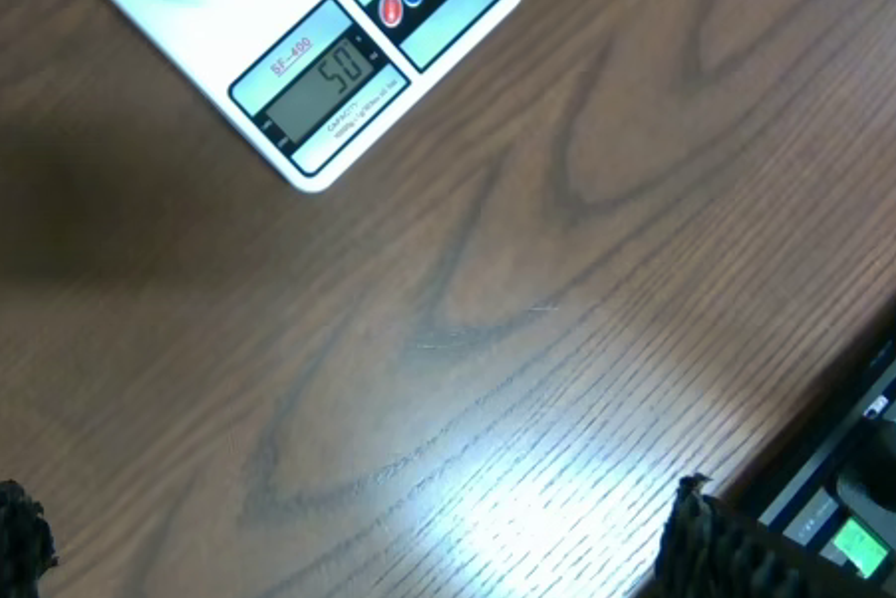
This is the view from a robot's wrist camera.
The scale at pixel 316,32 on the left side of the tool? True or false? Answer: true
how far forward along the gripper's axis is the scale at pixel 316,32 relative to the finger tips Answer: 0.250 m
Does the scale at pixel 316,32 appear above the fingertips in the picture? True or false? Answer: true
